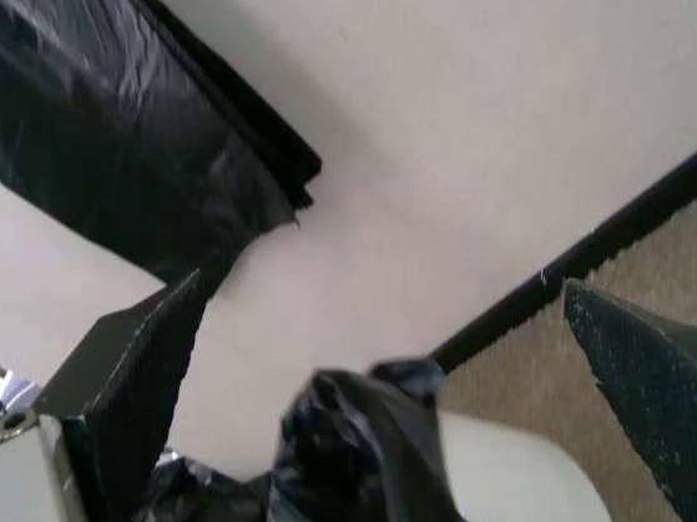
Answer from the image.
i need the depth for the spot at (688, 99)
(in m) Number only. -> 0.444
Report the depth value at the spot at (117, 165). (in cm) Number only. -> 44.0
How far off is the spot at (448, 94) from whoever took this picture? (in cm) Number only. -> 44.3
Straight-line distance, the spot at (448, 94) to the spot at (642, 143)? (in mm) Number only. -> 236
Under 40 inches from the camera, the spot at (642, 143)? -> yes
